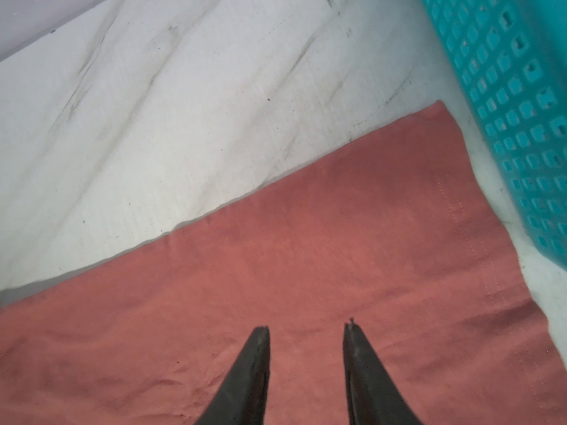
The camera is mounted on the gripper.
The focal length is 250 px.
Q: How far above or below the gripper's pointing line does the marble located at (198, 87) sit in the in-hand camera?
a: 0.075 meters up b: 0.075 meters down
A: a: 0.075 meters up
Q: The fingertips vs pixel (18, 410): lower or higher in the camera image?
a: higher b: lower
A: a: higher
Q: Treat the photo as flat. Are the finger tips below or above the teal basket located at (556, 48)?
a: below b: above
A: a: below
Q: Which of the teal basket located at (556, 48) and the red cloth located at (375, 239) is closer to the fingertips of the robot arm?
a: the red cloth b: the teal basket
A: a: the red cloth
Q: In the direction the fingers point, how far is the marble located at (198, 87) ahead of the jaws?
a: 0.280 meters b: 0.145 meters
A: b: 0.145 meters
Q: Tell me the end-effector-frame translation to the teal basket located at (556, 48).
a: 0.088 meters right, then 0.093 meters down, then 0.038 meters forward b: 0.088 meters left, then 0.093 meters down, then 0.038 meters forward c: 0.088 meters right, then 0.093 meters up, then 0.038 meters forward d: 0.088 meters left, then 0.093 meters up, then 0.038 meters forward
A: c: 0.088 meters right, then 0.093 meters up, then 0.038 meters forward
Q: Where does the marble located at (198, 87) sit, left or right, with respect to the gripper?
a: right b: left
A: b: left
